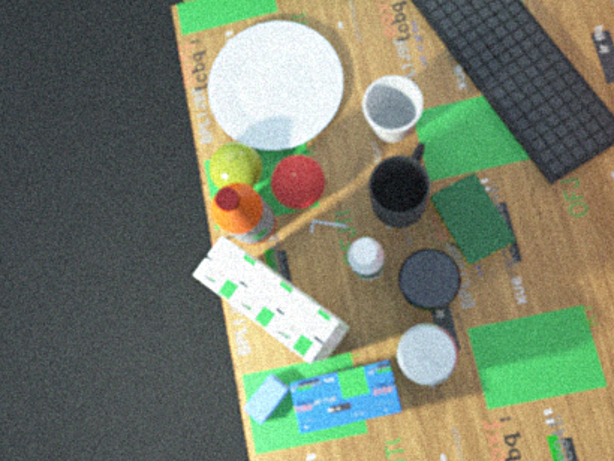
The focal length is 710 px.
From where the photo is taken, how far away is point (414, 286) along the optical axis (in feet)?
3.243

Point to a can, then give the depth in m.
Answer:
(429,279), 0.988 m

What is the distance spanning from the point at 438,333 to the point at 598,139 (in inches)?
14.55

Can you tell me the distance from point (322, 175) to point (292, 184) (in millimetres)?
49

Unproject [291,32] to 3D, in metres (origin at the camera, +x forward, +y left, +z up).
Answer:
(1.092, 0.025, 0.309)

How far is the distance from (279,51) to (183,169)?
82.2 centimetres

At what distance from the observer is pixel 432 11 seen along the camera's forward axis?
3.506 ft

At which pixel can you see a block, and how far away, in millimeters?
[267, 398], 993 millimeters

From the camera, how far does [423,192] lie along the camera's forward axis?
103.8cm

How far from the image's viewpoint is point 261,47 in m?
1.099

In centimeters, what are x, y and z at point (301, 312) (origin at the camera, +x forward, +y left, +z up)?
(82.1, 0.6, -9.2)

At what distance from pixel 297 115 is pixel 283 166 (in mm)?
115

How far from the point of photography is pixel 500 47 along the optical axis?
1.045 metres

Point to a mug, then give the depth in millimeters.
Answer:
(400, 189), 1043 millimeters

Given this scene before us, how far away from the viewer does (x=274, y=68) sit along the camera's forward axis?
1.095m

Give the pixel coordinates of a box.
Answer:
(271, 301)

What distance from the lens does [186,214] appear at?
6.040ft

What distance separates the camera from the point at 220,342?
1.780 metres
